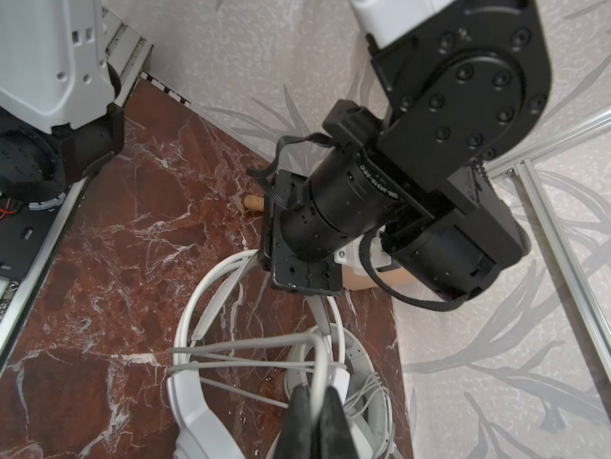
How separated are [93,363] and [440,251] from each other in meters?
0.36

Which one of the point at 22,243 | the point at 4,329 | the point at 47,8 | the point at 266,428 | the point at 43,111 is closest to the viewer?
the point at 47,8

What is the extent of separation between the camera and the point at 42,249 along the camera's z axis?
0.33 meters

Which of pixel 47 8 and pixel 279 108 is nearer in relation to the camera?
pixel 47 8

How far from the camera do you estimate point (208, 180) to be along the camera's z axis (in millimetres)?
515

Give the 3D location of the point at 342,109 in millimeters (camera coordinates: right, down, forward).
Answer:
(22, -65, 173)

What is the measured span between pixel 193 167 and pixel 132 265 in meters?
0.19

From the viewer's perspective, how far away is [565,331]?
565 mm

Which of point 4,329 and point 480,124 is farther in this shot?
point 4,329

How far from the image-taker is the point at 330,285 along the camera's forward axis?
0.25 m

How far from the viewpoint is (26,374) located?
285 mm

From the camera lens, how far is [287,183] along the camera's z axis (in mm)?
269

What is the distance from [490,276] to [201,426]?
221 mm

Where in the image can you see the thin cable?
(246,343)

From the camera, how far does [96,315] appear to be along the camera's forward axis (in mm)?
338

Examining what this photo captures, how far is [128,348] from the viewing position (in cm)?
34.9

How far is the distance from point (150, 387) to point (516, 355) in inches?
26.31

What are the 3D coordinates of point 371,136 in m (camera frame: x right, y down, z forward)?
(0.037, -0.049, 0.168)
